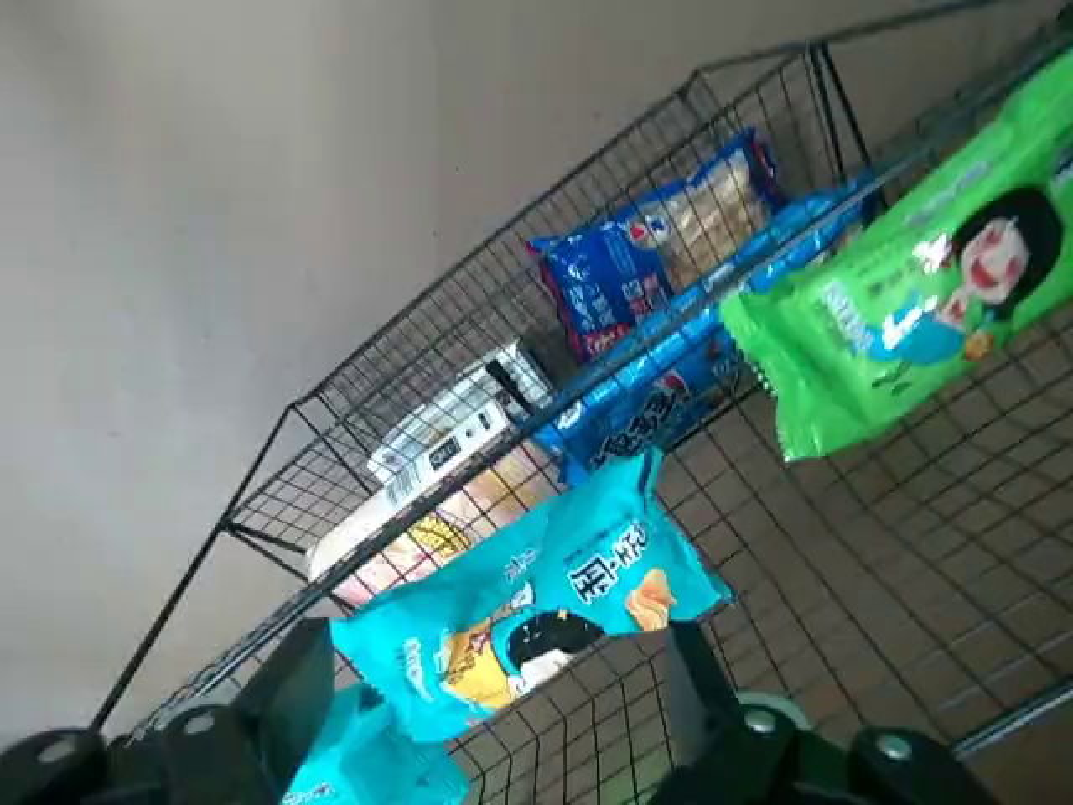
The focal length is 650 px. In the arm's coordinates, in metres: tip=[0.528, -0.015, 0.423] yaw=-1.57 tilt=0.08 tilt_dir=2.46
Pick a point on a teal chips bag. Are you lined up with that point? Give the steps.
Teal chips bag: at (539, 612)
Going straight down, the gripper lands at: (518, 560)
Gap right in the image ≈ 0.007 m
Gap up in the image ≈ -0.007 m
Image right, in the arm's axes = (cos(yaw), sin(yaw)) = (cos(-1.57), sin(-1.57)) = (0.001, -1.000)
Image up, in the arm's axes = (-sin(yaw), cos(yaw)) = (1.000, 0.001)
Move = gap right · image right + gap up · image up = 0.007 · (0.001, -1.000) + (-0.007) · (1.000, 0.001) = (-0.007, -0.007) m
Target = tip + move = (0.528, -0.015) + (-0.007, -0.007) = (0.521, -0.022) m
Length of the move = √((-0.007)² + (-0.007)²) = 0.010 m
Lined up (within 0.02 m)? 0.010 < 0.02, so yes
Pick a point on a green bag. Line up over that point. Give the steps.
Green bag: at (916, 304)
Going straight down, the gripper lands at: (518, 560)
Gap right in the image ≈ 0.102 m
Gap up in the image ≈ 0.076 m
Image right, in the arm's axes = (cos(yaw), sin(yaw)) = (cos(-1.57), sin(-1.57)) = (0.001, -1.000)
Image up, in the arm's axes = (-sin(yaw), cos(yaw)) = (1.000, 0.001)
Move = gap right · image right + gap up · image up = 0.102 · (0.001, -1.000) + 0.076 · (1.000, 0.001) = (0.076, -0.102) m
Target = tip + move = (0.528, -0.015) + (0.076, -0.102) = (0.604, -0.117) m
Length of the move = √(0.076² + (-0.102)²) = 0.127 m
Lined up before moving (within 0.02 m)? 0.127 ≥ 0.02, so no
